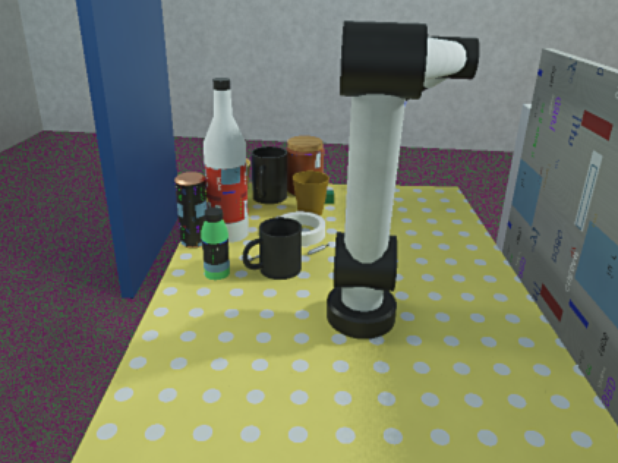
The distance separating the mug at (x=270, y=175) and the point at (x=390, y=254) is roughly 466 millimetres.
The distance separating the can at (x=191, y=207) and the point at (x=265, y=154) is roughly 295 millimetres.
The distance separating the point at (x=227, y=106) and the bottle at (x=216, y=245) is roughly 243 millimetres.
The distance separating the point at (x=589, y=462) and the point at (x=220, y=242) is roughly 561 millimetres.
The distance separating the point at (x=145, y=132) and the point at (x=369, y=243) is roughly 2000 millimetres.
From where the picture was taken, the mug at (x=270, y=175) is about 1071 millimetres away.
Looking through the camera, the can at (x=191, y=207) is about 887 millimetres away.
Along the camera's viewing axis, the point at (x=589, y=462) is 555 millimetres out.
